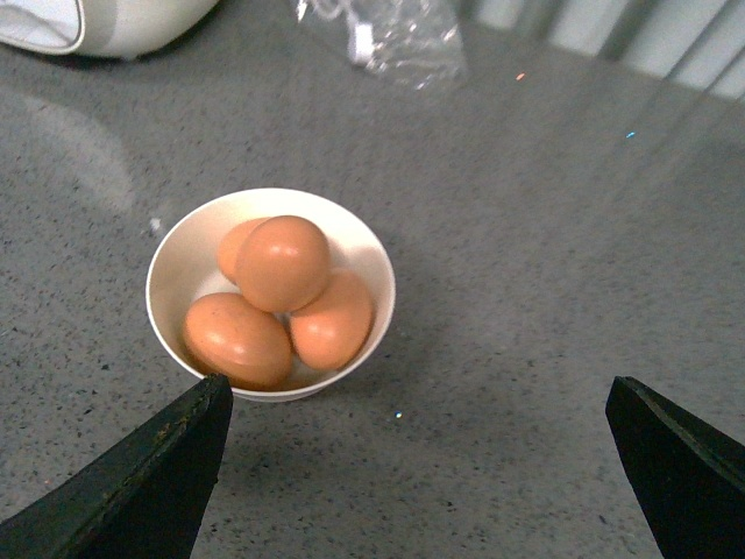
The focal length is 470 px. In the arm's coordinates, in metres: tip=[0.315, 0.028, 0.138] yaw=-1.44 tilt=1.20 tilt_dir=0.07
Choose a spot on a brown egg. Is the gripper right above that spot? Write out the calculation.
Brown egg: at (236, 340)
Where the gripper would land: (341, 526)
Gap right in the picture ≈ -0.055 m
Gap up in the picture ≈ 0.065 m
Picture right, in the arm's axes = (cos(yaw), sin(yaw)) = (cos(-1.44), sin(-1.44)) = (0.130, -0.991)
Picture up, in the arm's axes = (-sin(yaw), cos(yaw)) = (0.991, 0.130)
Move = gap right × picture right + gap up × picture up = -0.055 × (0.130, -0.991) + 0.065 × (0.991, 0.130) = (0.057, 0.063) m
New position = tip + move = (0.315, 0.028) + (0.057, 0.063) = (0.372, 0.091) m
Length of the move = √(0.057² + 0.063²) = 0.085 m
Lined up (within 0.02 m)? 0.085 ≥ 0.02, so no
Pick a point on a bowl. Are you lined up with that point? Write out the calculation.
Bowl: at (184, 273)
Where the gripper would land: (341, 526)
Gap right in the picture ≈ -0.091 m
Gap up in the picture ≈ 0.108 m
Picture right, in the arm's axes = (cos(yaw), sin(yaw)) = (cos(-1.44), sin(-1.44)) = (0.130, -0.991)
Picture up, in the arm's axes = (-sin(yaw), cos(yaw)) = (0.991, 0.130)
Move = gap right × picture right + gap up × picture up = -0.091 × (0.130, -0.991) + 0.108 × (0.991, 0.130) = (0.095, 0.104) m
New position = tip + move = (0.315, 0.028) + (0.095, 0.104) = (0.410, 0.132) m
Length of the move = √(0.095² + 0.104²) = 0.141 m
Lined up (within 0.02 m)? 0.141 ≥ 0.02, so no
